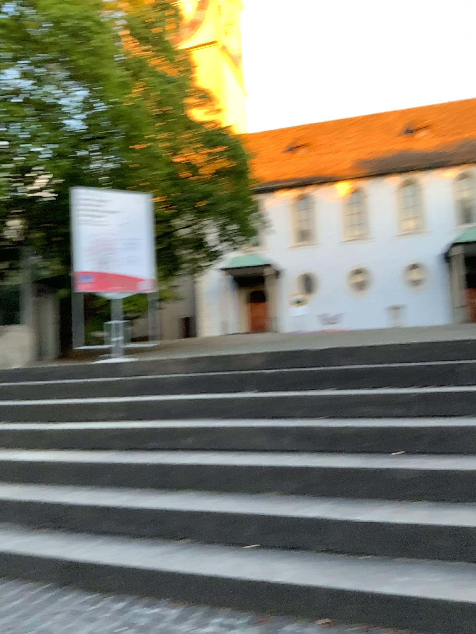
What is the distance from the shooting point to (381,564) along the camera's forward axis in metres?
2.08

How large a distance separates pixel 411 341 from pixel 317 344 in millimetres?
710

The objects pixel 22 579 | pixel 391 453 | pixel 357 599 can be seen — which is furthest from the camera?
pixel 391 453

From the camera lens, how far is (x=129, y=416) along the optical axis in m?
3.86

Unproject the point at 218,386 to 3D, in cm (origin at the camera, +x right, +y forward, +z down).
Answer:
(-14, 384, 55)

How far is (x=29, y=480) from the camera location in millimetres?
3230

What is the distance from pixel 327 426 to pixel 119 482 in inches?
48.6

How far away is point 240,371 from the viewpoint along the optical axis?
396 cm

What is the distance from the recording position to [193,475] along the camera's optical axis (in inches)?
116

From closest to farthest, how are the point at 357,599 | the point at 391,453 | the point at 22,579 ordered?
the point at 357,599 < the point at 22,579 < the point at 391,453

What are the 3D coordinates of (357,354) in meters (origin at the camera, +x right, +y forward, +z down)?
(0.87, 3.85, 0.32)

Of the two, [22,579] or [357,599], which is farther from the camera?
[22,579]

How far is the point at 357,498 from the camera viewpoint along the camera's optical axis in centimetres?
249

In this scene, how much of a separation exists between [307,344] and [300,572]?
2.35 m

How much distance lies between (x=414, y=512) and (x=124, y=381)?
2.76m

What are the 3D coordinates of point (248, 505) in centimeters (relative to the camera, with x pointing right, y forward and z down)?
(5, 258, 95)

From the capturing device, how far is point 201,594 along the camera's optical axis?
2.17 metres

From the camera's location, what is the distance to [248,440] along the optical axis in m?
3.23

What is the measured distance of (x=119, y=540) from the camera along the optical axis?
2.57m

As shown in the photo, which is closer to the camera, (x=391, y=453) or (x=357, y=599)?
(x=357, y=599)

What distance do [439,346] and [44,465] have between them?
9.16ft

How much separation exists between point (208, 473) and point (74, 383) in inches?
81.5
